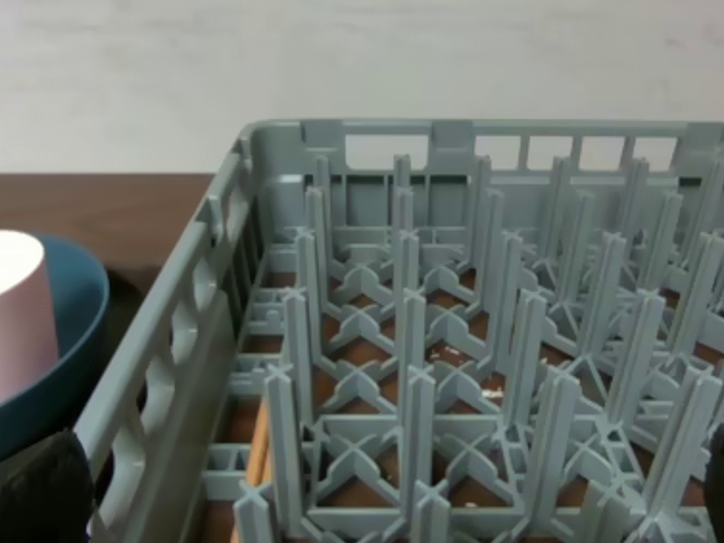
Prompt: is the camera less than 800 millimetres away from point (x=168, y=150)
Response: Yes

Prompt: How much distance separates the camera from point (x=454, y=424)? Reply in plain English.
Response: Roughly 308 millimetres.

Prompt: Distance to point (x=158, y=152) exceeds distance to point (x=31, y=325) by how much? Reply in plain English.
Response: Close to 295 millimetres.

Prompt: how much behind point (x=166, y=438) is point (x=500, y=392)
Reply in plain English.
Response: Around 87 millimetres deeper.

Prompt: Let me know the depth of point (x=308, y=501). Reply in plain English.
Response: About 275 millimetres.

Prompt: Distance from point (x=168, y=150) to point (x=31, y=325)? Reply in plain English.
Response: 327 millimetres

